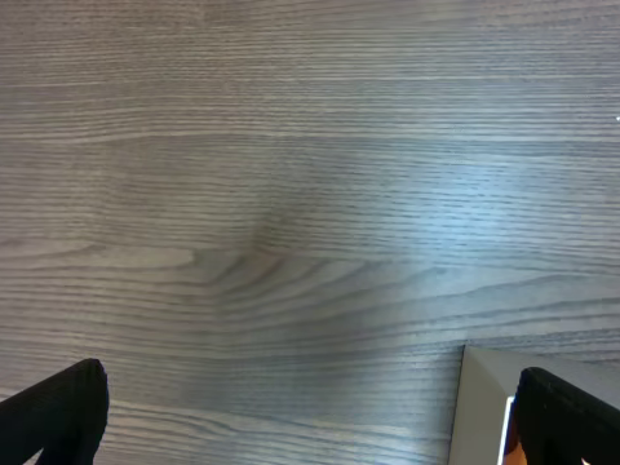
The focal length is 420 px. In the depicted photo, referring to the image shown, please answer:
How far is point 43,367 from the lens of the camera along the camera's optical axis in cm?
33.8

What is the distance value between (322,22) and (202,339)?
0.254m

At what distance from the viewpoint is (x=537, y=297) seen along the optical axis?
290mm

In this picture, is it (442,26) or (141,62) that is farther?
(141,62)

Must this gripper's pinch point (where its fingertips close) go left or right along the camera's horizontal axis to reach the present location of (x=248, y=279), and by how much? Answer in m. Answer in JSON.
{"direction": "left", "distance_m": 0.046}

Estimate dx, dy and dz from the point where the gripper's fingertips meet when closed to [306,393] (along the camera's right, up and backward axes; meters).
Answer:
(-0.002, -0.086, -0.217)

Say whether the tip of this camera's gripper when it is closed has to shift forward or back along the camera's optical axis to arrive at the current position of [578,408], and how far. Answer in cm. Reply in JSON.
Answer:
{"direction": "back", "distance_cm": 2.2}

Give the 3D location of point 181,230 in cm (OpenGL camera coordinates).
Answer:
(-9.9, 0.1, -32.4)

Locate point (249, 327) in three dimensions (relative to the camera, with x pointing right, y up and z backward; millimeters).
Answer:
(-45, -72, -317)

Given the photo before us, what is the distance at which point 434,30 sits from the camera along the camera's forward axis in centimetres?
29.8

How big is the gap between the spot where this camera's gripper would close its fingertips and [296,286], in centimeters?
21.8

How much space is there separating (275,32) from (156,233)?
0.580 ft

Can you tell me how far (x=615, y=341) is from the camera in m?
0.284

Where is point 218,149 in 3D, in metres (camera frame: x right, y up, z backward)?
(-0.069, 0.063, -0.320)

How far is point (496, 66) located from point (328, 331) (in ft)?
0.735

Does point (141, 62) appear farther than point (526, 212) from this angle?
Yes

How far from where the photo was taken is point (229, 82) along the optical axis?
31.8cm

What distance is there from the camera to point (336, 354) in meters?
0.309

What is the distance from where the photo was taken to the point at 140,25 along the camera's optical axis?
327mm

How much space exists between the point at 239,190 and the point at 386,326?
0.148 metres

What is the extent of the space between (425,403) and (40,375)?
0.304m

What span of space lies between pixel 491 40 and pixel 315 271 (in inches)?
8.14

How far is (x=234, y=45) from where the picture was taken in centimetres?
31.7

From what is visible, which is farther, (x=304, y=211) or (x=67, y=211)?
(x=67, y=211)

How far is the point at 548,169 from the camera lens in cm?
28.9
